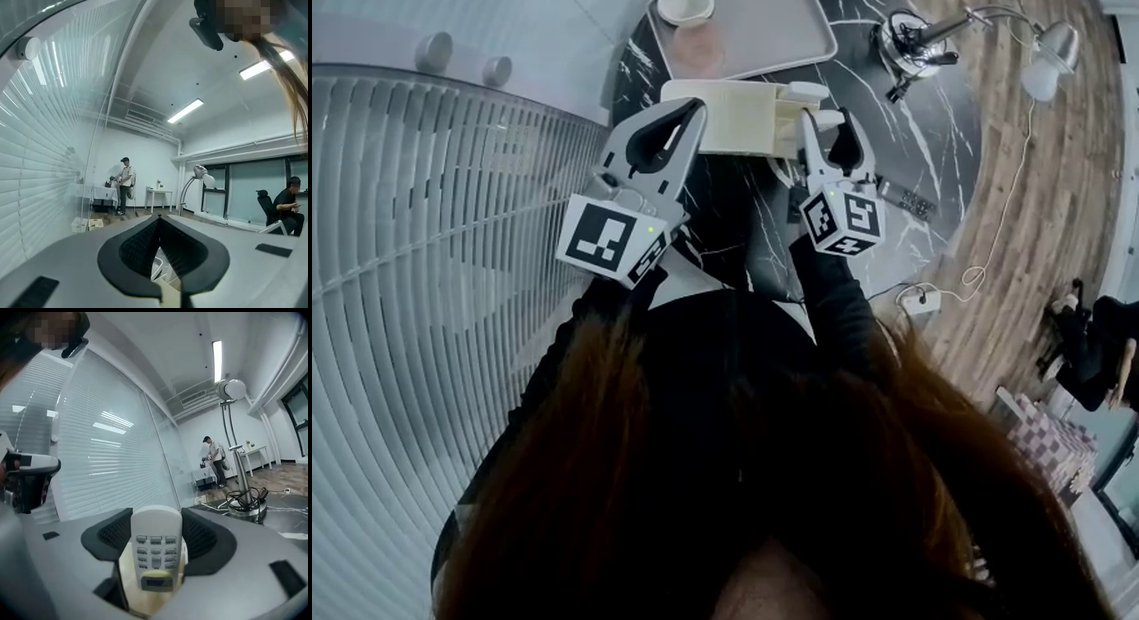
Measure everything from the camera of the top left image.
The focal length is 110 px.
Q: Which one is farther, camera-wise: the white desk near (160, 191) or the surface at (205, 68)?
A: The white desk near (160, 191).
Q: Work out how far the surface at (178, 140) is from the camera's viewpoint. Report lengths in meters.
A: 4.25 metres.
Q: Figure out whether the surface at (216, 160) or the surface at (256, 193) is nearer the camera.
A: The surface at (256, 193).
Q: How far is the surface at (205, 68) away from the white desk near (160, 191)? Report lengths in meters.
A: 3.61 metres.
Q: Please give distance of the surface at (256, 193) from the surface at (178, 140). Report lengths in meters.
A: 3.19 metres.
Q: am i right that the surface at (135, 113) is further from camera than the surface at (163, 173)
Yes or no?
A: No.
